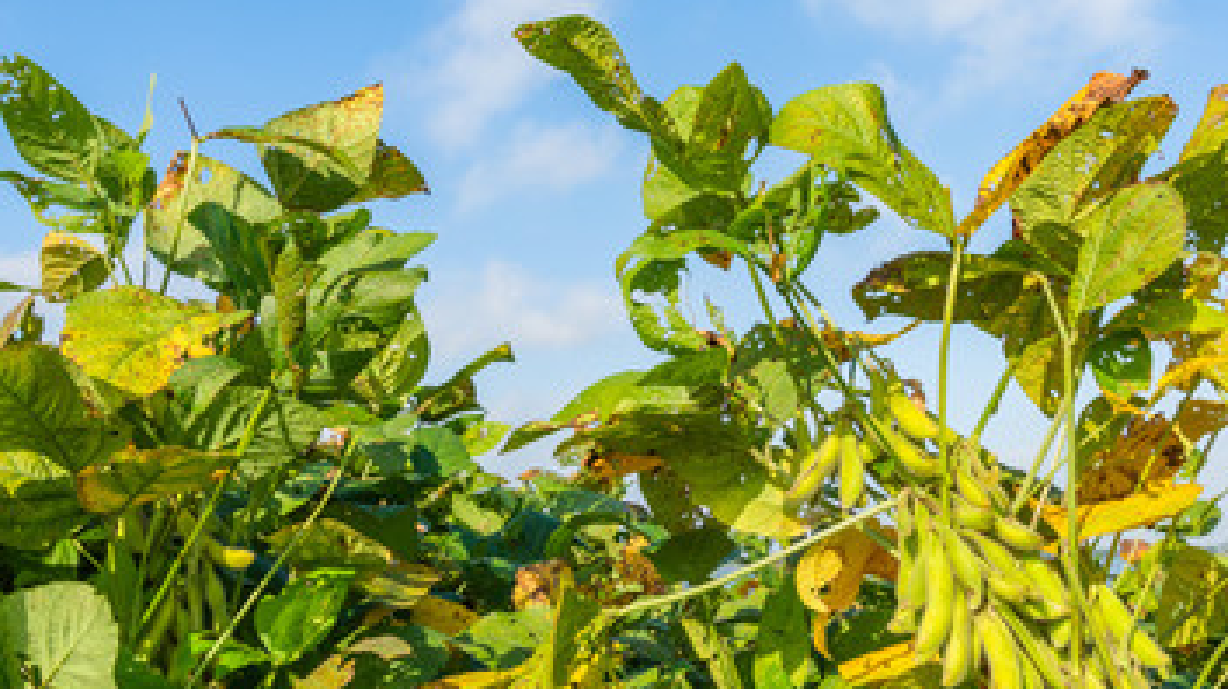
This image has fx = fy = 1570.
The brown leaf fragment seen at (1045, 144) — how long is it?

About 4.1 inches.

Next, the distance between the cluster of soybean pod seen at (1024, 635) and the brown leaf fragment seen at (1045, 144).

About 8.6 inches.

Find the depth of the green stem seen at (746, 568).

About 24.9 inches.

I want to know how far the cluster of soybean pod seen at (1024, 635) is from the camera.

About 22.6 inches.

Can you tell how far the brown leaf fragment seen at (1045, 144) is from the camera?

About 26.8 inches.

